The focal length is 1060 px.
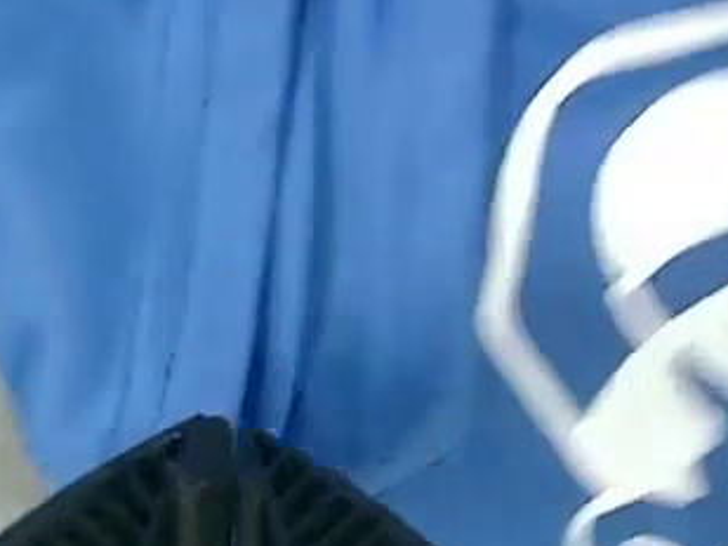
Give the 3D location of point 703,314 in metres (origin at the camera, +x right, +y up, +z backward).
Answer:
(0.051, -0.006, -0.165)

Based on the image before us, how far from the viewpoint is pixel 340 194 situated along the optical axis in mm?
150

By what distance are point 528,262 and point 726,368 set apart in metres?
0.036

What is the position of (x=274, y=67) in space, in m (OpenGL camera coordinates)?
(-0.012, 0.028, -0.142)

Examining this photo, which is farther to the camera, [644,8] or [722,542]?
[722,542]

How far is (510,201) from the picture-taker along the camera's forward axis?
159 millimetres

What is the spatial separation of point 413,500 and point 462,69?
0.065 metres

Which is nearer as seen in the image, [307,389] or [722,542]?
[307,389]

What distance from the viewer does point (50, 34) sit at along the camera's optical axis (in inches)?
5.52

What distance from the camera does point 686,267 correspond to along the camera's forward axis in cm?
16.3

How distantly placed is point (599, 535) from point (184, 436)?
77 millimetres

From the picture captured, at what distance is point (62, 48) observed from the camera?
141 millimetres

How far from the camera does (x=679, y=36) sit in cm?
15.3

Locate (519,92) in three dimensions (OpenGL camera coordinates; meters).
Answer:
(0.022, 0.026, -0.154)

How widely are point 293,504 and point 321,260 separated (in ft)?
0.147

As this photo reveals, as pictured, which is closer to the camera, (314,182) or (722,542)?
(314,182)

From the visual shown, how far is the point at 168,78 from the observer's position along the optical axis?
0.468 ft

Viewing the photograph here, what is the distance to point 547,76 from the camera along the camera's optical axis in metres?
0.154

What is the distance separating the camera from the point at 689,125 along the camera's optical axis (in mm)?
157
